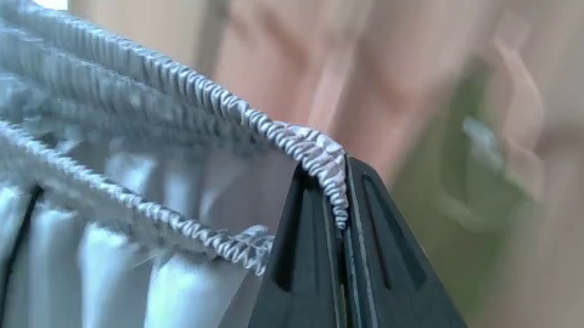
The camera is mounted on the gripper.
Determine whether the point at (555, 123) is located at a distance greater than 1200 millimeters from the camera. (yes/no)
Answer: No.
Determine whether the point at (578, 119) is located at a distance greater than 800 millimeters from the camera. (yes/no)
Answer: No.
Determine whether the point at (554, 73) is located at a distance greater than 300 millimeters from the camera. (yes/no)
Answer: Yes.
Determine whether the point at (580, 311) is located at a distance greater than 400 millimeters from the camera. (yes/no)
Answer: Yes.
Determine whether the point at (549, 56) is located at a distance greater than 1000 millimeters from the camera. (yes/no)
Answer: No.
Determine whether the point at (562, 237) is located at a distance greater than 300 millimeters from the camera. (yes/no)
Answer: Yes.
